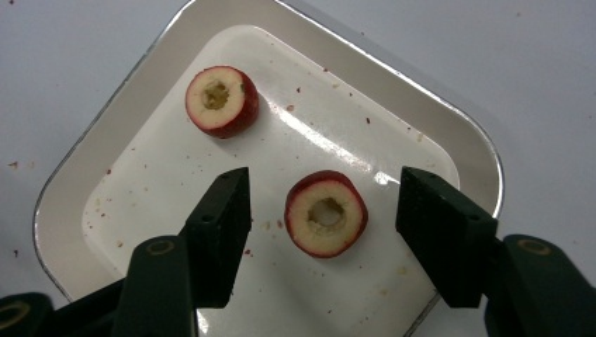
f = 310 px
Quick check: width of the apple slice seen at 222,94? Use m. 0.030 meters
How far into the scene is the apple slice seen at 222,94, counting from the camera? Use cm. 12.7 centimeters
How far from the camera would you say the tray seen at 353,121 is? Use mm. 128 millimeters
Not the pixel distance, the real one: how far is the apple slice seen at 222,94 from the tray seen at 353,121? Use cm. 5.6 centimeters
